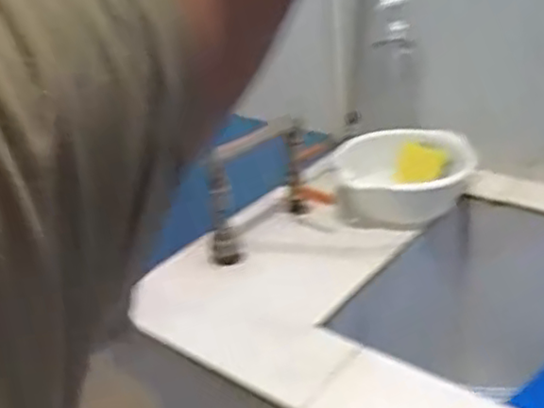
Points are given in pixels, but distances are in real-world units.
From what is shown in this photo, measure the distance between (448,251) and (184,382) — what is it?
0.557m

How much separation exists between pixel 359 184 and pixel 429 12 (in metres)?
0.311

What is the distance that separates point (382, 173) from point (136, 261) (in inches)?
16.21

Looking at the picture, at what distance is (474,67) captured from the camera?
1128 mm

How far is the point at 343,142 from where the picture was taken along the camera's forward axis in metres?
1.180

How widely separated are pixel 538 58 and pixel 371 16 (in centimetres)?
26.4

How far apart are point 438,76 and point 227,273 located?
1.602ft

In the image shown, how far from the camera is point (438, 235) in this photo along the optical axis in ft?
3.801

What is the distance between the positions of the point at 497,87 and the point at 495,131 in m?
0.071

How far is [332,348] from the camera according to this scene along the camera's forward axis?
0.816 m

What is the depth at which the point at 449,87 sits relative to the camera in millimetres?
1155

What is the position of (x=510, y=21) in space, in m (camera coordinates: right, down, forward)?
(0.362, -0.277, 1.085)

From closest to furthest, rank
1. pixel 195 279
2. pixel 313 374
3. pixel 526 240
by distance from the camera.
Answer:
pixel 313 374
pixel 195 279
pixel 526 240

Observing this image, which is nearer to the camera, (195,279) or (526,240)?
(195,279)

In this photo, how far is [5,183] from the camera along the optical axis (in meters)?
0.174

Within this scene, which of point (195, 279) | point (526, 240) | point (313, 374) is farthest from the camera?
point (526, 240)

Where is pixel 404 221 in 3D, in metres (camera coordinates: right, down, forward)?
(0.203, 0.028, 1.067)

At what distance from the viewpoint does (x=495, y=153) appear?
45.40 inches

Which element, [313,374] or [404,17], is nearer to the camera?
[313,374]

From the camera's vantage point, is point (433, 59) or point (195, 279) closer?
point (195, 279)

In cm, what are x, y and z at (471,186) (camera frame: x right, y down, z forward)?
(31.7, -2.7, 111.7)

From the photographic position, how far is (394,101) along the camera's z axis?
1195 mm

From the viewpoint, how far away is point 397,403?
717 mm
